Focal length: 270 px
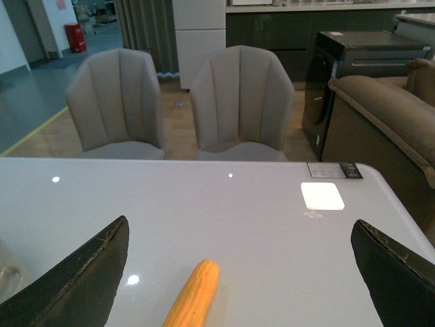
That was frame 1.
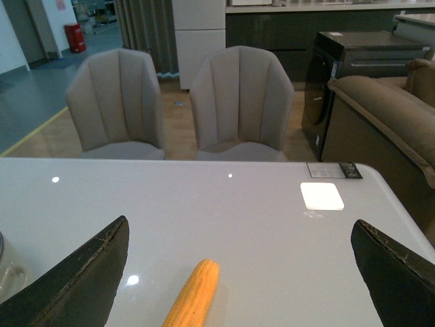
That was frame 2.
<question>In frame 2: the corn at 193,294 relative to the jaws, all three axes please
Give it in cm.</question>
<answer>4.3 centimetres to the left; 28.2 centimetres down; 16.7 centimetres forward</answer>
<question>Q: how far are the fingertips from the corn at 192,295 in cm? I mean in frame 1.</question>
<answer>roughly 32.9 centimetres</answer>
